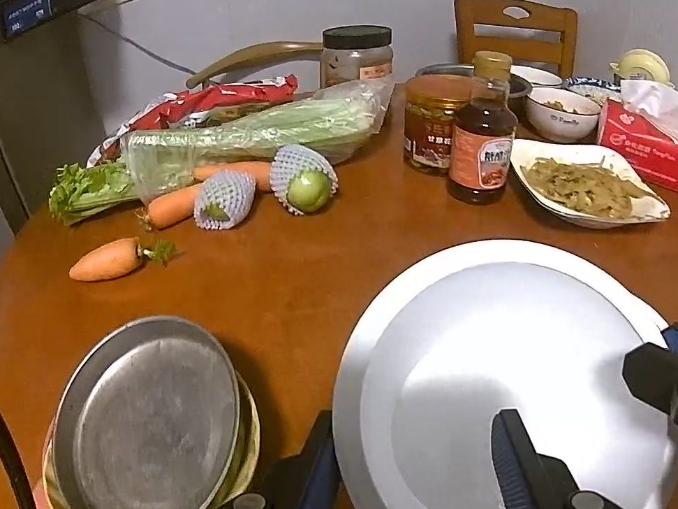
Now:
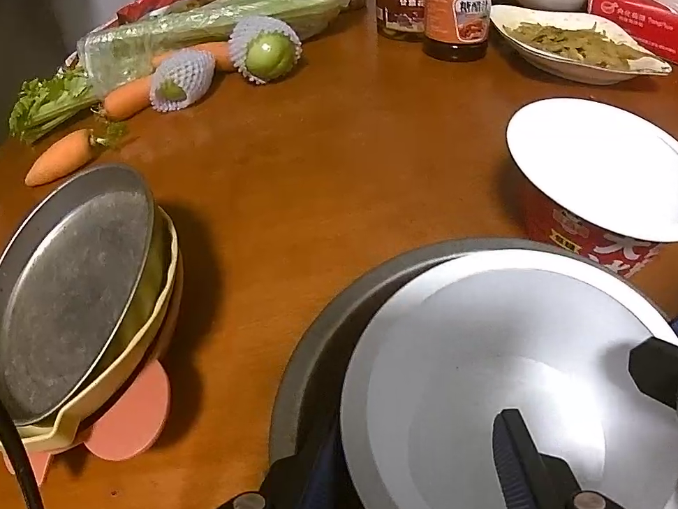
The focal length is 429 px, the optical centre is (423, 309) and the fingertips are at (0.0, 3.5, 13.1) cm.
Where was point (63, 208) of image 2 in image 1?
[130, 341]
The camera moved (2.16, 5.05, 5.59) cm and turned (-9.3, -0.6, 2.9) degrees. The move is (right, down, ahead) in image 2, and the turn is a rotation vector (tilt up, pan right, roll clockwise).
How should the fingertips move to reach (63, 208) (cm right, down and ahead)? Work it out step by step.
In image 1: (130, 341)
Lens distortion: too large to triangulate
Depth ~ 17.6 cm
Right of the camera ~ -20.6 cm
Down from the camera ~ -5.8 cm
Offset = (right, down, depth) - fingertips = (-20.6, -5.8, 17.6) - (0.0, 3.5, 13.1) = (-20.6, -9.3, 4.5) cm
Between the fingers? no
